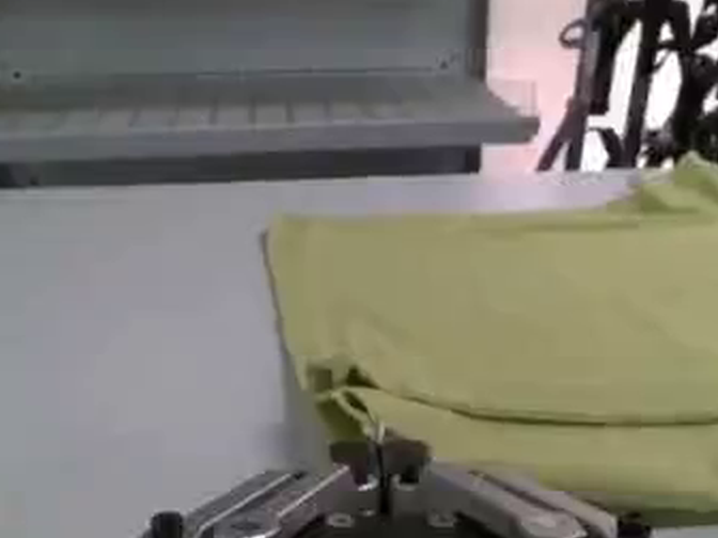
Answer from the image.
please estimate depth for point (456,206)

0.541 metres, roughly.

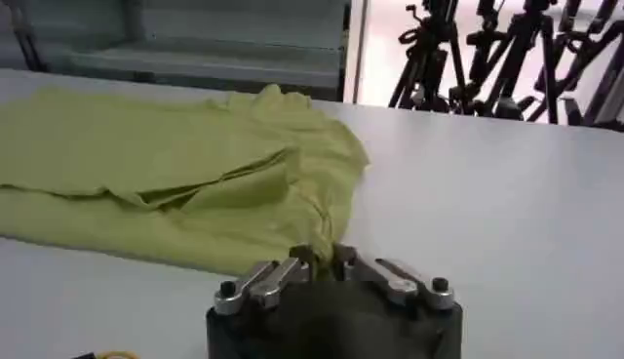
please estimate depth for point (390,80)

1.301 metres, roughly.

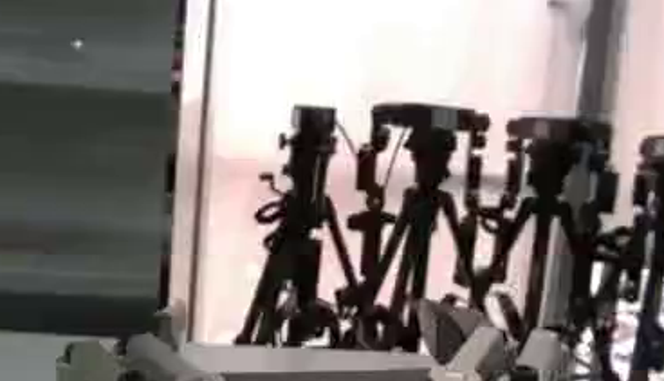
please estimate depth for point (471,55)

1.673 metres, roughly.

